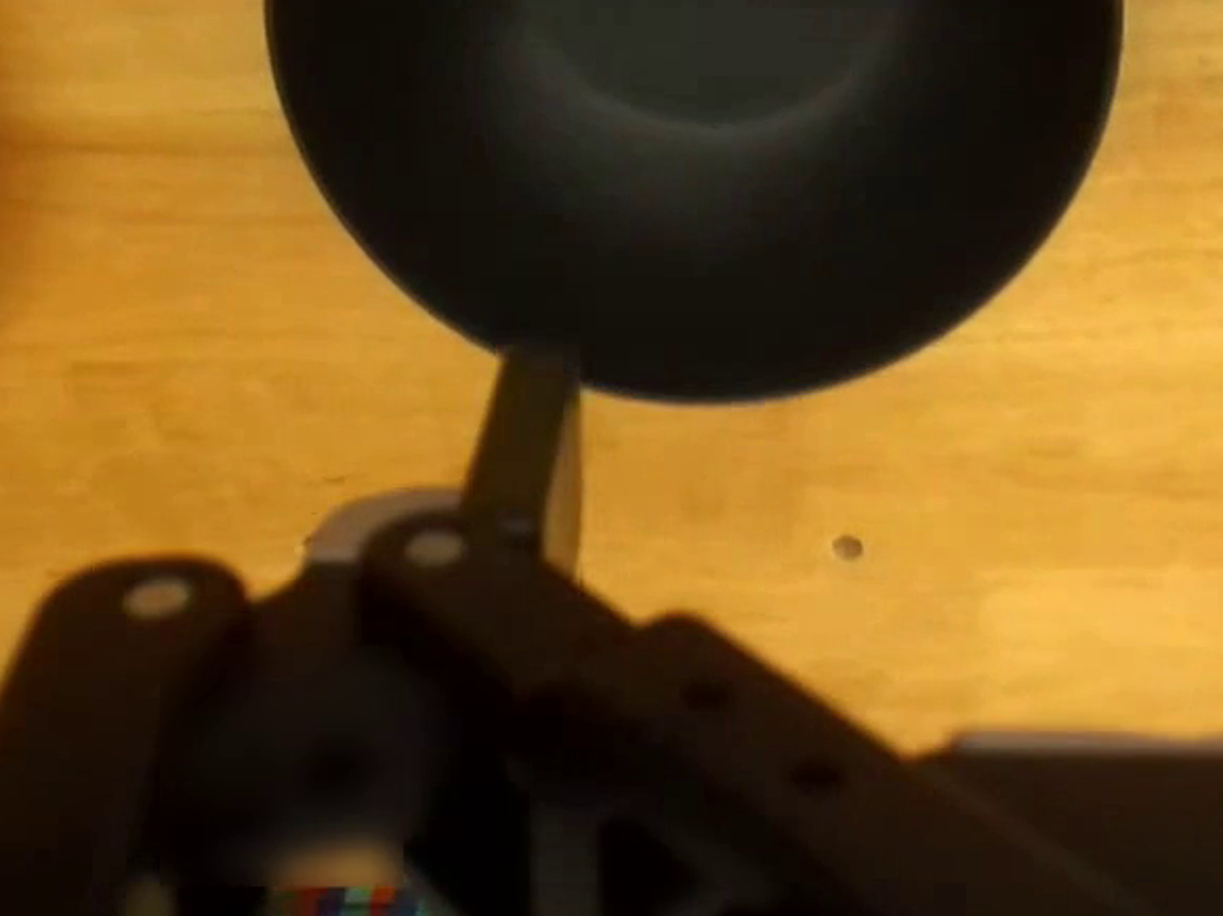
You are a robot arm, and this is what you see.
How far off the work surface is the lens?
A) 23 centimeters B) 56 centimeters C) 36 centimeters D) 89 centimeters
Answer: C
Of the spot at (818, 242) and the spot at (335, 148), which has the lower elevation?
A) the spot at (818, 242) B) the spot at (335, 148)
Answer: A
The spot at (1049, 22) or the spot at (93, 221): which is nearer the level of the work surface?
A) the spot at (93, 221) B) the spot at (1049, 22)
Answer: A
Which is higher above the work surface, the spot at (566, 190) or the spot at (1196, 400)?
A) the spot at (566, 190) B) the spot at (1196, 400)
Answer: A
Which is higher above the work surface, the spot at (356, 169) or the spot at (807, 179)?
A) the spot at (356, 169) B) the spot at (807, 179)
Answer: A
